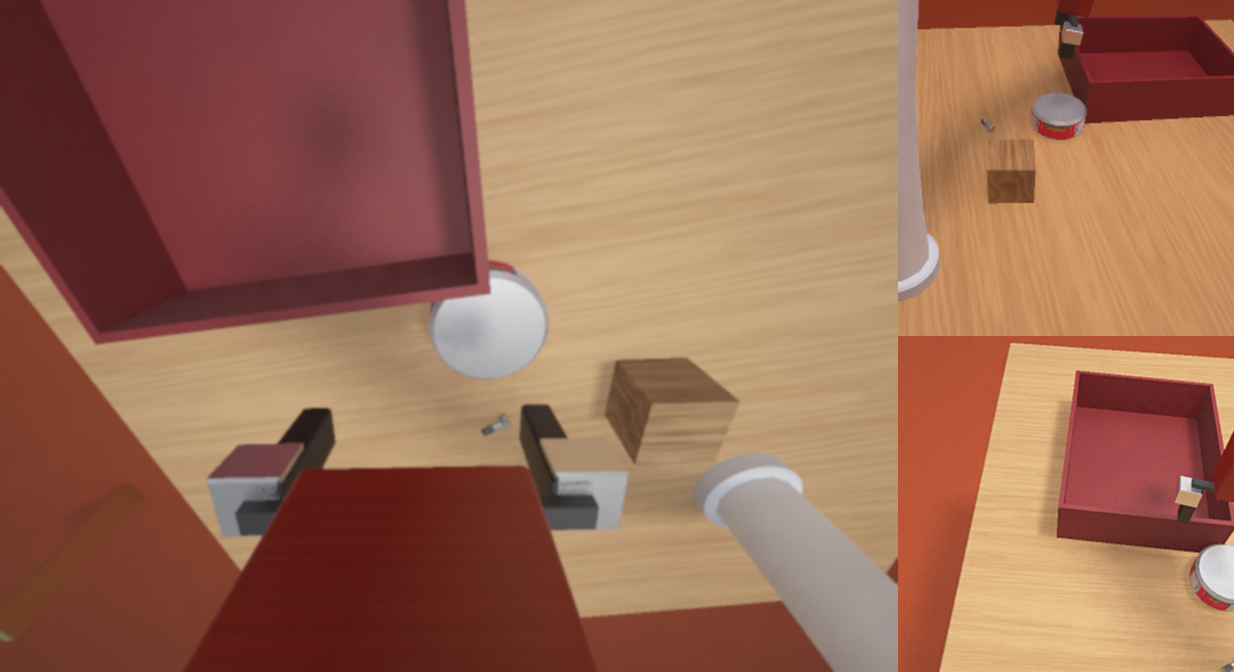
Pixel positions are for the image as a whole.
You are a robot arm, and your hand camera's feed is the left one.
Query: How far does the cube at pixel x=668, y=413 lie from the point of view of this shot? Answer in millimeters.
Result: 239 millimeters or so.
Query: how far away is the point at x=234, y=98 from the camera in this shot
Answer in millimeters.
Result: Close to 206 millimeters.
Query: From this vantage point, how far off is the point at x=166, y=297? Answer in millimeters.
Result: I'd say 242 millimeters.
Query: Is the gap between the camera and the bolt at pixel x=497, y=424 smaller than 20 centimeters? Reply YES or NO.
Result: NO
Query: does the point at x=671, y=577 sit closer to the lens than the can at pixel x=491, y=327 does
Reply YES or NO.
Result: NO
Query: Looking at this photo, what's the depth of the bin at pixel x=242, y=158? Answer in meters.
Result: The bin at pixel x=242, y=158 sits about 0.220 meters away.
